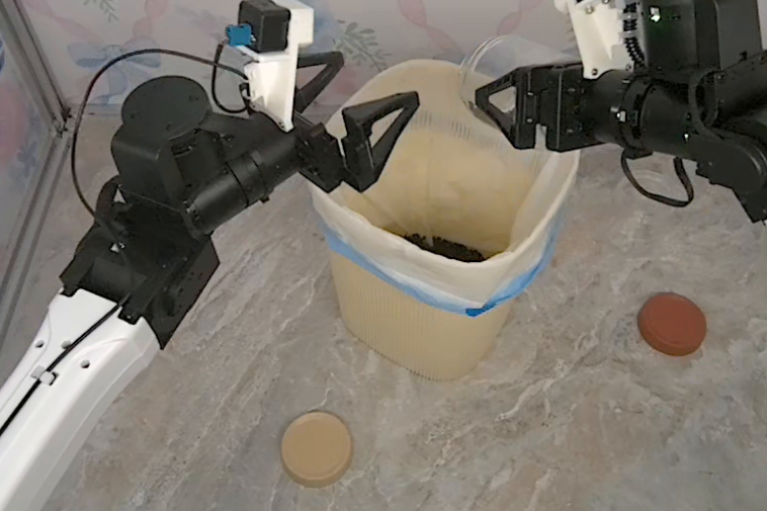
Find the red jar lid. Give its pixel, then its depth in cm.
(675, 325), 97.8 cm
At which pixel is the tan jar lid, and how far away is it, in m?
(318, 449), 0.873 m
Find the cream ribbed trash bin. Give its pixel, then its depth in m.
(427, 340), 0.970 m
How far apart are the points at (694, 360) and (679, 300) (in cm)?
8.5
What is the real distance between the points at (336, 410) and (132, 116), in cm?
54.6
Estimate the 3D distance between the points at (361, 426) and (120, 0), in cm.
69.4
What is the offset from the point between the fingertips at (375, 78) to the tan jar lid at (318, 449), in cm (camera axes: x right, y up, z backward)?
-6.6, -39.4, -23.7
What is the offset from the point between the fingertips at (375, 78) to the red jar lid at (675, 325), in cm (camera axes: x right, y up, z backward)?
38.8, -26.9, -34.1
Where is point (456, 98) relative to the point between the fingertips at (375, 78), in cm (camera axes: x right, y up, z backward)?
7.6, -0.9, -6.8
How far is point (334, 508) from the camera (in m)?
0.846
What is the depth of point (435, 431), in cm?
90.5
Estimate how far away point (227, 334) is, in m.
0.984
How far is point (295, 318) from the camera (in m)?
0.998
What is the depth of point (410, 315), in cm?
74.0
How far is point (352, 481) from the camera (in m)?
0.867
